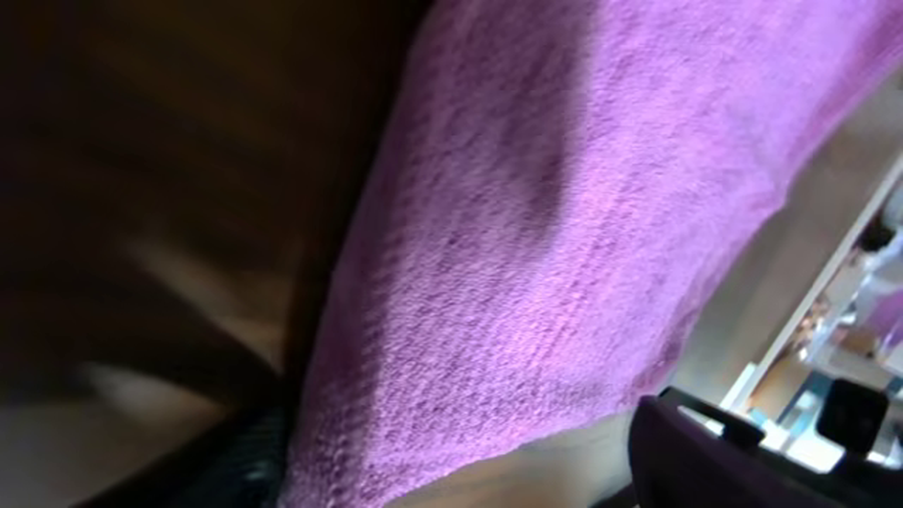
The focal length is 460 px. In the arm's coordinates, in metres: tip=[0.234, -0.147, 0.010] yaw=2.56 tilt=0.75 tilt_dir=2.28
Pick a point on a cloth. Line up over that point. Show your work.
Cloth: pixel (610, 126)
Spot straight below the gripper: (395, 360)
Gap right in the image ≈ 0.073 m
Gap up in the image ≈ 0.038 m
Image right, in the arm's axes = (cos(yaw), sin(yaw)) = (cos(2.56), sin(2.56)) = (-0.836, 0.549)
Image up, in the arm's axes = (-sin(yaw), cos(yaw)) = (-0.549, -0.836)
Move = gap right × image right + gap up × image up = 0.073 × (-0.836, 0.549) + 0.038 × (-0.549, -0.836) = (-0.082, 0.008) m
Goal = tip + move = (0.234, -0.147) + (-0.082, 0.008) = (0.152, -0.139) m
Length of the move = √((-0.082)² + 0.008²) = 0.082 m
Already lined up (within 0.02 m)? 0.082 ≥ 0.02, so no
